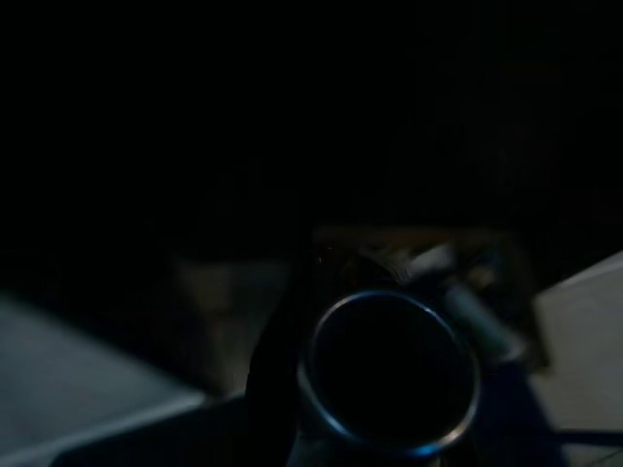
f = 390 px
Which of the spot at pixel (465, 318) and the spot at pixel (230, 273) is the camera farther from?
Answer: the spot at pixel (230, 273)
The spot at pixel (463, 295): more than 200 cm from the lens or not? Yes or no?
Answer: no
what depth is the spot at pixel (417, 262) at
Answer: 79.9 cm
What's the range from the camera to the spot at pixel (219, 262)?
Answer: 79.1 cm
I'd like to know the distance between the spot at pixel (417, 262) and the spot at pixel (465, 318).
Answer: 15.2 cm
